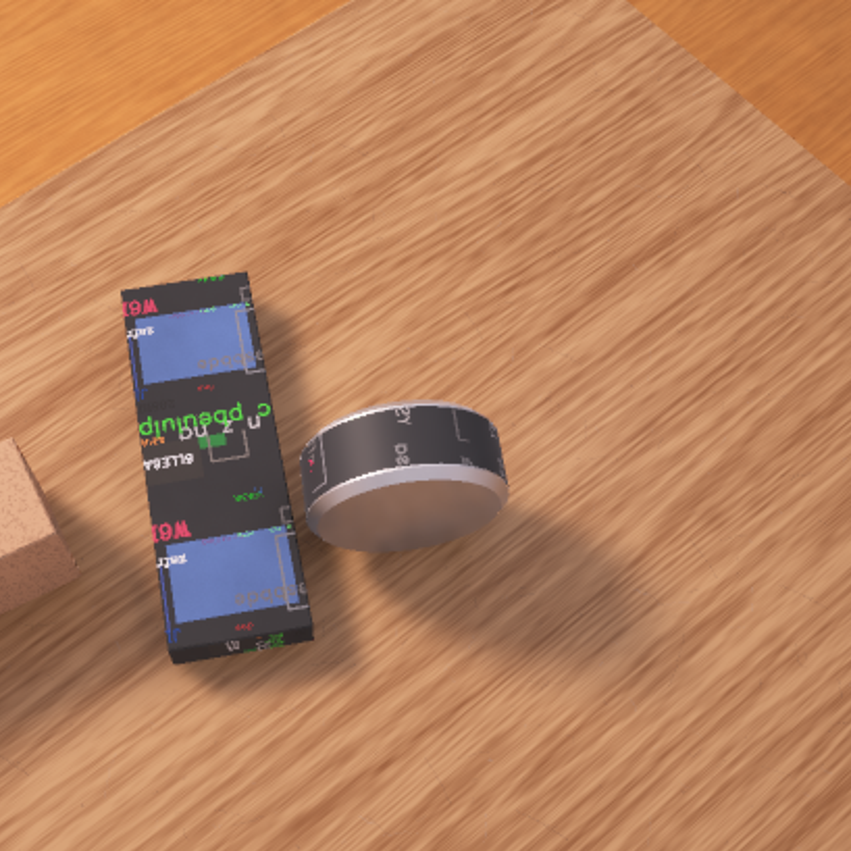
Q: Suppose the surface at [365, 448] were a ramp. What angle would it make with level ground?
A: 25°
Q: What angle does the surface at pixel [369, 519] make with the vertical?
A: 0°
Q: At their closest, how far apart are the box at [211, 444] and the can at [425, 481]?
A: 1 cm
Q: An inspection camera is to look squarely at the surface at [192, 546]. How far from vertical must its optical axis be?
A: 0°
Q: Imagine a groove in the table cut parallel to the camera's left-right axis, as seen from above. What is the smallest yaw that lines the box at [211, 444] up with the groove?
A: 77°
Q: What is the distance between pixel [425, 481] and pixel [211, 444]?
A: 11 cm
